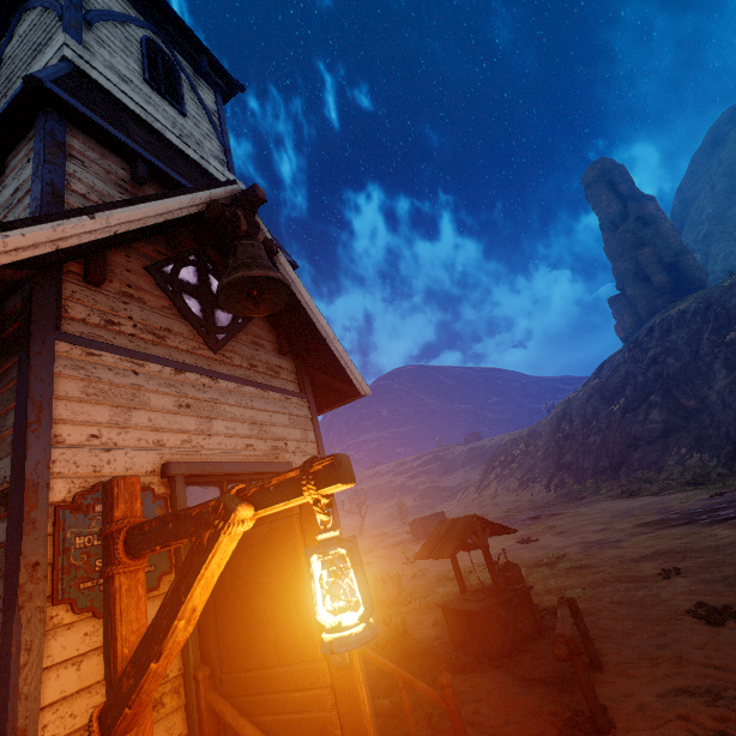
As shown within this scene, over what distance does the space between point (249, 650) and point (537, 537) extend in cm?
1808

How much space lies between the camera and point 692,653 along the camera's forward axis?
5.12 metres

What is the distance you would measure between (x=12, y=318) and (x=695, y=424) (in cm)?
3564

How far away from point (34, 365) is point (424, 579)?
1546cm

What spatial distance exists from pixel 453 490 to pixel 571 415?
99.9 ft

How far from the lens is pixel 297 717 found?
2.84m

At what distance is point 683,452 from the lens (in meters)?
26.2

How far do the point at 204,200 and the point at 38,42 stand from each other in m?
4.92

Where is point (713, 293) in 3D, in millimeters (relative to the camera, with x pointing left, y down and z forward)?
(-30808, -6657, 34076)

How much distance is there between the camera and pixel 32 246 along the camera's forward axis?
2.81m

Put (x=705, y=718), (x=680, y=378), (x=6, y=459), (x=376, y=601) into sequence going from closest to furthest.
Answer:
(x=6, y=459) → (x=705, y=718) → (x=376, y=601) → (x=680, y=378)

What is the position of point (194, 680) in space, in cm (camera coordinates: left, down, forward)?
(145, 261, 318)

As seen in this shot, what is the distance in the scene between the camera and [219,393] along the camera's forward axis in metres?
4.91

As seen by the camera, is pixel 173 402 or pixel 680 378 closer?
pixel 173 402

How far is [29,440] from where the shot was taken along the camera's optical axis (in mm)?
2936

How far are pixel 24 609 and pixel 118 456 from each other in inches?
48.7

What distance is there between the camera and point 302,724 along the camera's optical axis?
281 cm

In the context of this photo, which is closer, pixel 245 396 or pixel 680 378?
pixel 245 396

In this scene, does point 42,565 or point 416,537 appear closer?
point 42,565

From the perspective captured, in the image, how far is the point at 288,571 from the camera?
3144 mm

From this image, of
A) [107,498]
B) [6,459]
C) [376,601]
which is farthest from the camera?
[376,601]

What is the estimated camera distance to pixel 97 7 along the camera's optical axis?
662 centimetres

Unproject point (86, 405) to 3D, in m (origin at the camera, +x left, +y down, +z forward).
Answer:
(2.51, 0.34, 3.44)
